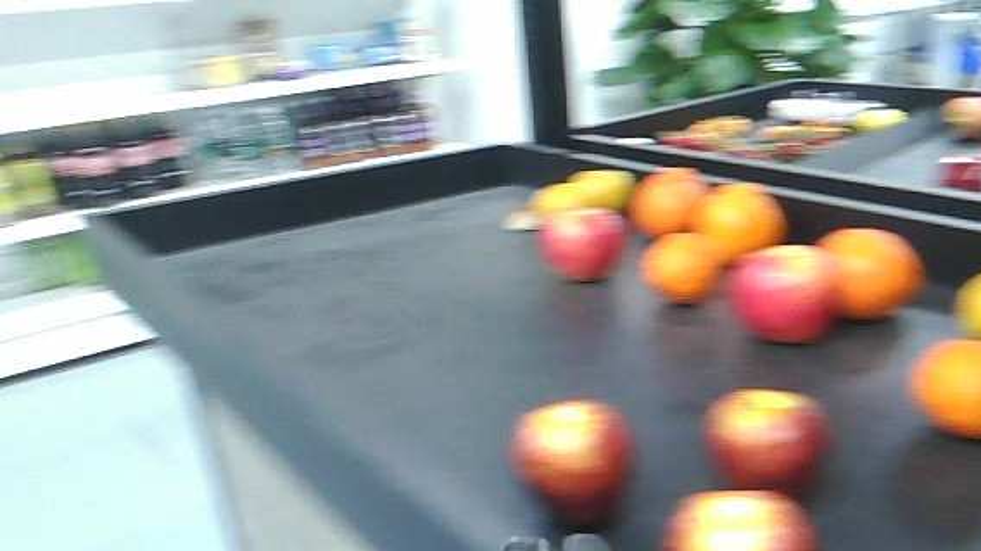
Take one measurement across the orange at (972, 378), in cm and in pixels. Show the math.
Actual span ≈ 7.2 cm
Edge pixels: (963, 435), (978, 341)
Span in the image = √((978 - 963)² + (435 - 341)²) = 95 px
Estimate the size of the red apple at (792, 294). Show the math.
Actual span ≈ 9.7 cm
Edge pixels: (729, 294), (835, 294)
Span in the image = 835 - 729 = 106 px
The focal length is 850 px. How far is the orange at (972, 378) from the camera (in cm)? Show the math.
Depth = focal length × actual span / span in the image = 850 × 7.2 / 95 = 64.4 cm
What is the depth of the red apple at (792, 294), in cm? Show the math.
Depth = focal length × actual span / span in the image = 850 × 9.7 / 106 = 77.8 cm
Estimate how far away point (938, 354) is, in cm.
64.7
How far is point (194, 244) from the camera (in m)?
1.247
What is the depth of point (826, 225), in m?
1.041
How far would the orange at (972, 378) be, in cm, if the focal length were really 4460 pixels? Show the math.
Depth = focal length × actual span / span in the image = 4460 × 7.2 / 95 = 338.0 cm
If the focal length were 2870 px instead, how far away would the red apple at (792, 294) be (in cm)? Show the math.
Depth = focal length × actual span / span in the image = 2870 × 9.7 / 106 = 262.6 cm
